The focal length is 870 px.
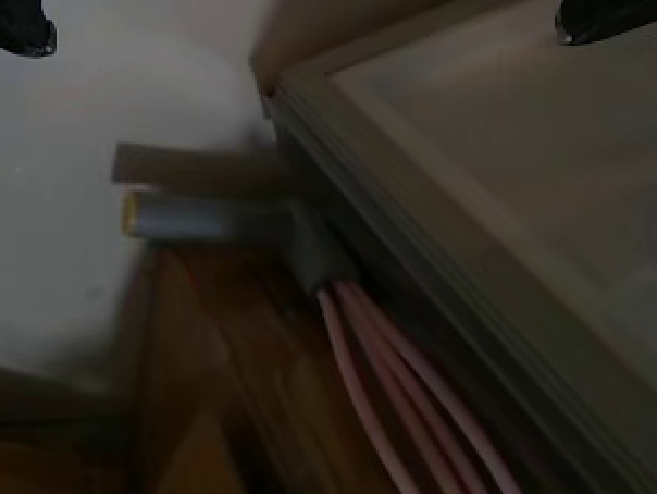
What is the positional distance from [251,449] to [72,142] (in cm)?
21.8

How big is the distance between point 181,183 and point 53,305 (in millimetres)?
125

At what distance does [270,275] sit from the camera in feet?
1.834

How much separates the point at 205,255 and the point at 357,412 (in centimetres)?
20.3

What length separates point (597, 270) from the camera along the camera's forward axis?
14.06 inches

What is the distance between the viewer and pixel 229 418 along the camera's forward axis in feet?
1.599

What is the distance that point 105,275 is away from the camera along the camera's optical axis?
23.27 inches

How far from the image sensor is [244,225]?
1.845ft

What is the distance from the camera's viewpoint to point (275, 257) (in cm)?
57.7

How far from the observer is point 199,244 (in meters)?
0.578

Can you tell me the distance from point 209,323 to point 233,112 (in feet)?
0.451

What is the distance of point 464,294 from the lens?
373 millimetres

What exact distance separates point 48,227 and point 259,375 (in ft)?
0.596

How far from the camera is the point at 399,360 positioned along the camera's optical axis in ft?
1.502

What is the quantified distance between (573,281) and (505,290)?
0.084 feet

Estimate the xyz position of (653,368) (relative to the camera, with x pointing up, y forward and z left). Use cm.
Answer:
(-4.1, 31.7, -11.0)

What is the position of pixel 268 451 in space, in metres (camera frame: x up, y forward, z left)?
(-0.103, 0.450, 0.032)

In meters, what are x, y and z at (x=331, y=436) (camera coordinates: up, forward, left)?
(-0.089, 0.425, 0.000)
